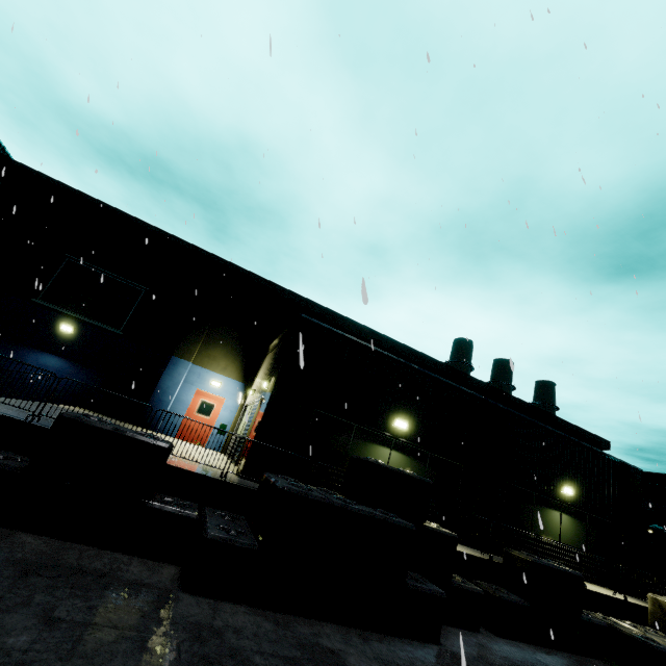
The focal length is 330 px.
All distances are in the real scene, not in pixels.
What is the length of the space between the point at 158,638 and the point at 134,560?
85.5 inches

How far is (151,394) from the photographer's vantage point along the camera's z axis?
15680mm

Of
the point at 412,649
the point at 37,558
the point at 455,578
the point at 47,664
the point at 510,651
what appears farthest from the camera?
the point at 455,578

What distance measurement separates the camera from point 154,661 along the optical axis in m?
3.53

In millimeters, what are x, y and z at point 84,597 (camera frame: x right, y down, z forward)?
(-3121, 3330, 4188)

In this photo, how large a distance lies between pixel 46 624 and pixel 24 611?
1.09 ft

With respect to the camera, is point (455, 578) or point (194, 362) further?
point (194, 362)

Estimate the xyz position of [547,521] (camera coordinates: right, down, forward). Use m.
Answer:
(8.28, 7.28, 12.83)

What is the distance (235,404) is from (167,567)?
11581mm

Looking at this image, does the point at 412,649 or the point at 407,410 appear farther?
the point at 407,410

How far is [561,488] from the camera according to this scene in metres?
13.3

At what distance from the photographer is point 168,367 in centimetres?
1619

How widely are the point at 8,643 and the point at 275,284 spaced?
54.5ft

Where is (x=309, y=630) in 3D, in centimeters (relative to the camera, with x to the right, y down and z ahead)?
(-37, 469, 526)

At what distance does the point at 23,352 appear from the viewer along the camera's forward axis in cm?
1467

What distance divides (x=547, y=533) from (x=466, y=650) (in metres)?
8.48

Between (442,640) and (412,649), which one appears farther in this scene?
(442,640)

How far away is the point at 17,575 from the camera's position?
417 cm

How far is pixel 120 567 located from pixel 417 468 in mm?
8775

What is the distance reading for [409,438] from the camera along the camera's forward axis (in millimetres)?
11352

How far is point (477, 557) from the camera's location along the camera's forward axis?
9.31 metres

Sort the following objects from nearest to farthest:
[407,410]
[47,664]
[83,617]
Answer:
[47,664]
[83,617]
[407,410]

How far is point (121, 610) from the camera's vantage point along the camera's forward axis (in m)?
4.18
